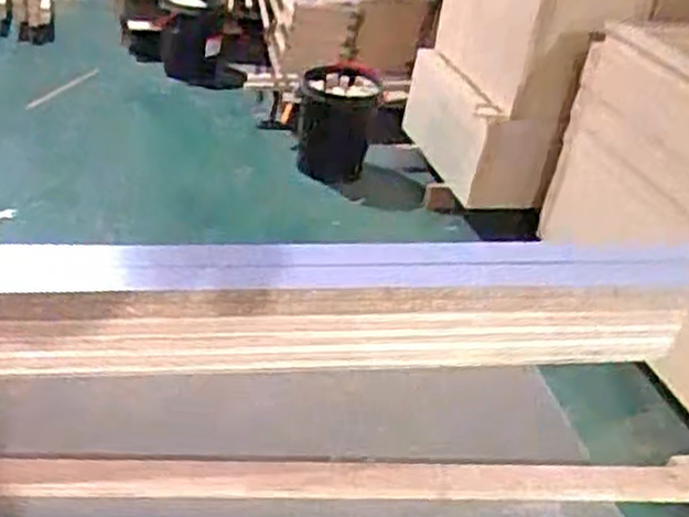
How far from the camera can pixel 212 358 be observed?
829 mm

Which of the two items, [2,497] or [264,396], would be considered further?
[264,396]

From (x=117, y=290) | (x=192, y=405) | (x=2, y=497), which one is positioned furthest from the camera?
(x=192, y=405)

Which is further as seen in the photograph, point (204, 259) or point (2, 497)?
point (204, 259)

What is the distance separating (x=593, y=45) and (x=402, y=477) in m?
2.06

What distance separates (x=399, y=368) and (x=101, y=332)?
32.5 cm

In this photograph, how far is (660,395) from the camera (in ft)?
7.18

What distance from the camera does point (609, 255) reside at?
0.92 m

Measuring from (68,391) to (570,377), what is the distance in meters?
1.68

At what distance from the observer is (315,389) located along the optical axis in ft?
2.88

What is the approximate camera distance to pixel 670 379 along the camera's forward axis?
7.045 ft

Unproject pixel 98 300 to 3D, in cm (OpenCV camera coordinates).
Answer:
(-23.7, 4.1, 74.8)

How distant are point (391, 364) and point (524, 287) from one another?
0.534ft

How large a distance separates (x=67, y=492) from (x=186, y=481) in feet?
0.34

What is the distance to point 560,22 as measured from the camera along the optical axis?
2768mm

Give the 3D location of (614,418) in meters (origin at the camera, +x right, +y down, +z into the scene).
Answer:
(0.721, 0.433, 2.229)

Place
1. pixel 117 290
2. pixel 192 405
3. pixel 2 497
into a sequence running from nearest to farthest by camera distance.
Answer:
pixel 2 497 < pixel 117 290 < pixel 192 405

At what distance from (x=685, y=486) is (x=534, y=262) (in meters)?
0.26

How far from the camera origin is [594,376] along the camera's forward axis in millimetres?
2214

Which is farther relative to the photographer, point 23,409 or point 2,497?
point 23,409

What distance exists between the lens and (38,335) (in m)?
0.76

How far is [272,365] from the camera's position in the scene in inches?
33.52

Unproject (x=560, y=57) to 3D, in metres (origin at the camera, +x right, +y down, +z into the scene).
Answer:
(0.700, -0.656, 2.709)
